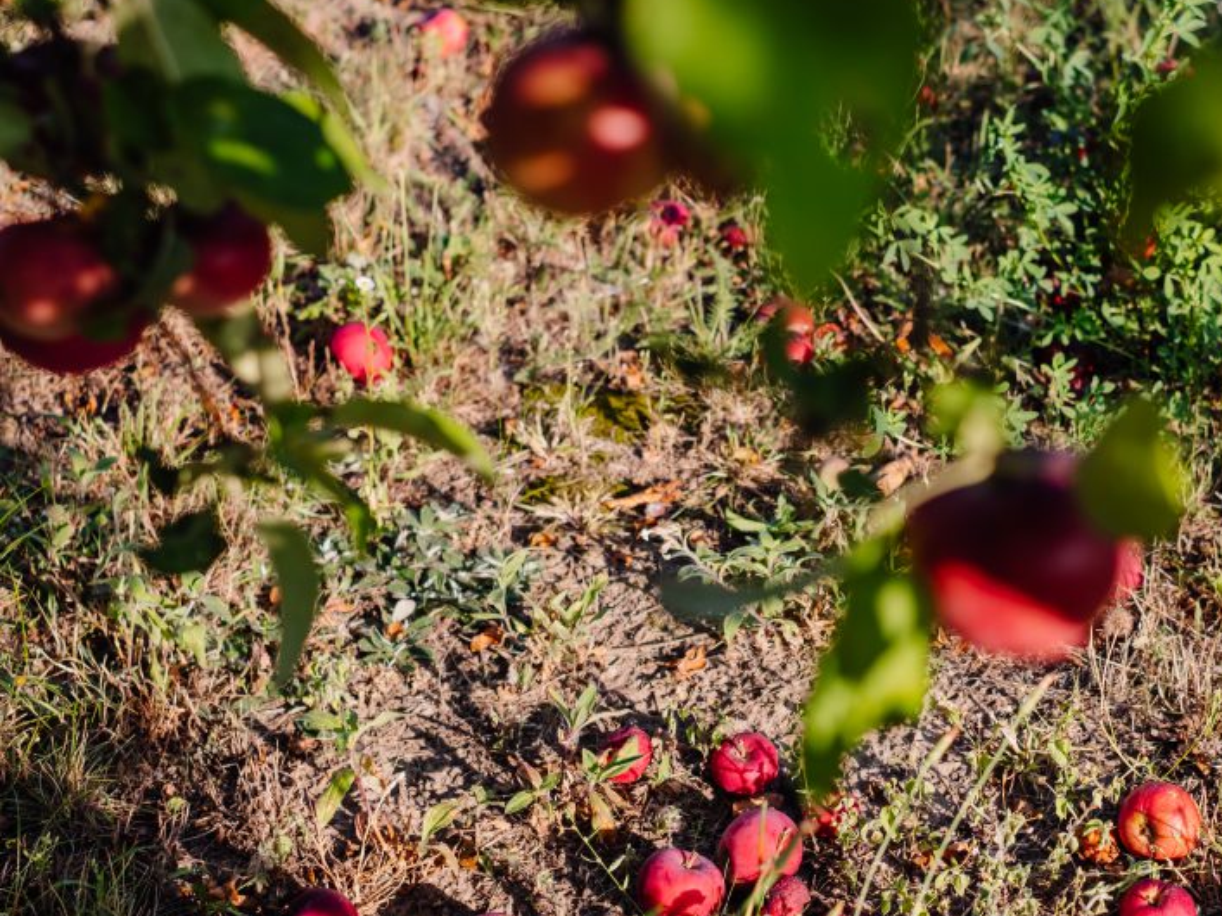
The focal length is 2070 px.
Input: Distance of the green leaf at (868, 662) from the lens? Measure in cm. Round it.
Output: 53 cm
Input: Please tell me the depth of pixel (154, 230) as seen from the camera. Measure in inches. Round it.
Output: 23 in
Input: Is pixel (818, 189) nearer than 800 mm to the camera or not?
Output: yes
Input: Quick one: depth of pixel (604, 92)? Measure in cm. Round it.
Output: 56 cm
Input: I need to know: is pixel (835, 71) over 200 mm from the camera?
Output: yes
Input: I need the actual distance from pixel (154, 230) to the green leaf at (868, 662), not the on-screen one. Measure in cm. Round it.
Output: 24 cm
